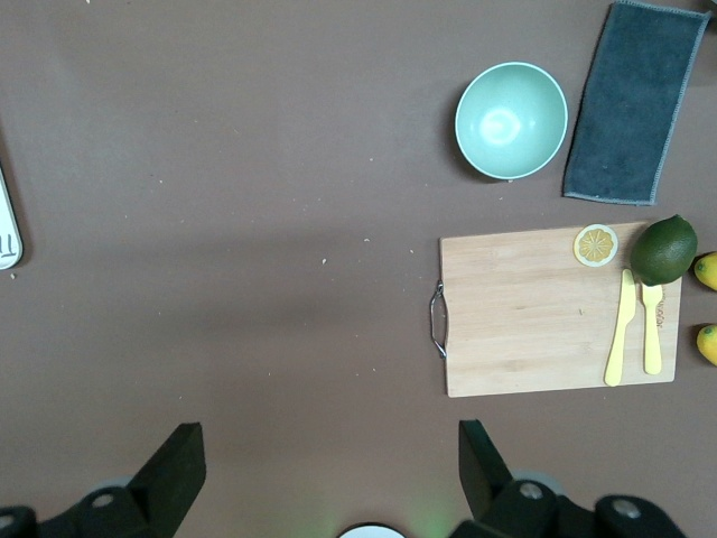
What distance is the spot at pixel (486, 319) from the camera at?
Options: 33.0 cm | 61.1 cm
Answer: 61.1 cm
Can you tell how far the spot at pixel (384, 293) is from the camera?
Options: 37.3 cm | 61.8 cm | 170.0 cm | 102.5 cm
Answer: 61.8 cm
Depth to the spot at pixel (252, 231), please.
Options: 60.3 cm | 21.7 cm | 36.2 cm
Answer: 60.3 cm
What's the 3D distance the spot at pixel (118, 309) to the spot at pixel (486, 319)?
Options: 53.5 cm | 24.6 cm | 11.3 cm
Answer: 53.5 cm
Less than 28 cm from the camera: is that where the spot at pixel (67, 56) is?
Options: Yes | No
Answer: No
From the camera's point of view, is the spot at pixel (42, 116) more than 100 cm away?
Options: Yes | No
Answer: No
